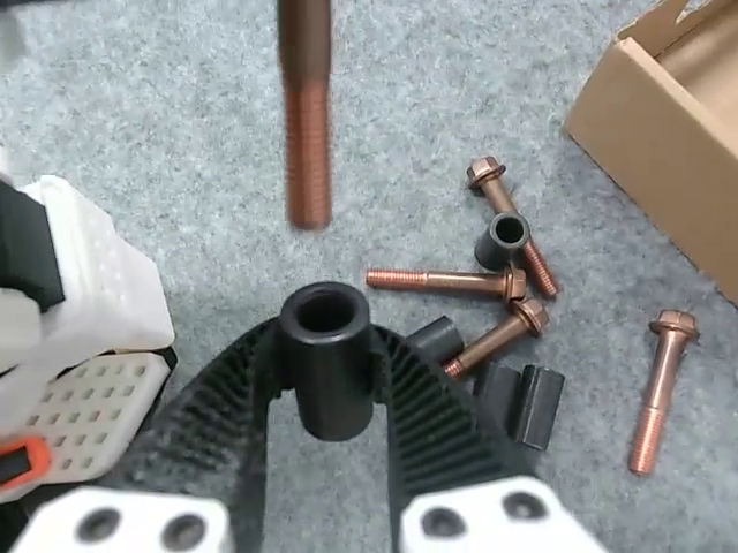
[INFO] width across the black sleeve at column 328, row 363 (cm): 2.2
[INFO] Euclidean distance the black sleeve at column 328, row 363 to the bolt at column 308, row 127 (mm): 52
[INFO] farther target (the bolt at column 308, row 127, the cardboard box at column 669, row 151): cardboard box
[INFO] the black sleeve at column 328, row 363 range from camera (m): 0.118
